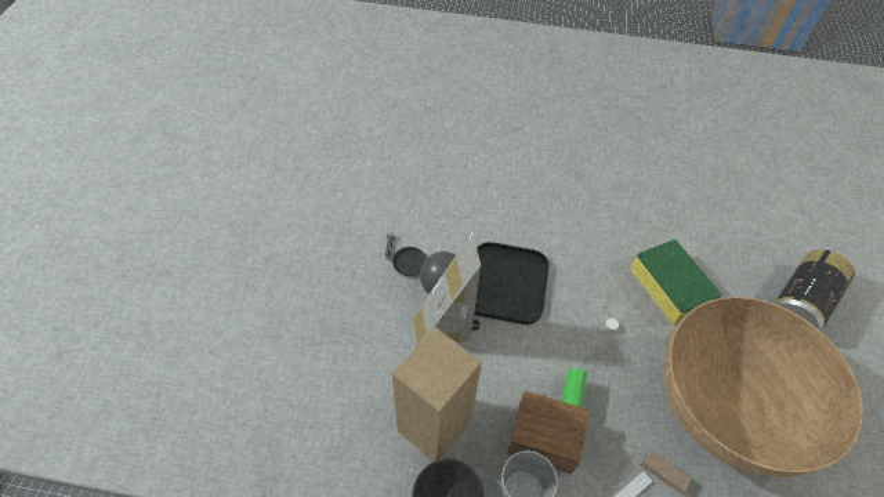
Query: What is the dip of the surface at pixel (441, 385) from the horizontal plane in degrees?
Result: 0°
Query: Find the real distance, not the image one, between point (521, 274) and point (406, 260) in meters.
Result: 0.170 metres
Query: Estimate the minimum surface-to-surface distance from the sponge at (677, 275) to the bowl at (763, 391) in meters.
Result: 0.031 metres
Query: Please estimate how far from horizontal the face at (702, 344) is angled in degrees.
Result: 46°
